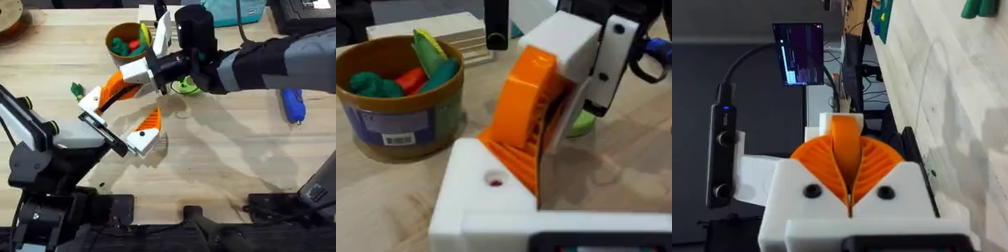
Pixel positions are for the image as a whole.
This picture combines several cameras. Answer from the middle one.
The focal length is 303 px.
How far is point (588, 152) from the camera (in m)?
0.40
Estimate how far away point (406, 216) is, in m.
0.30
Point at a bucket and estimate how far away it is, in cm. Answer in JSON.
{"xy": [397, 102], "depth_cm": 28.9}
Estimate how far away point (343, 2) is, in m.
2.70
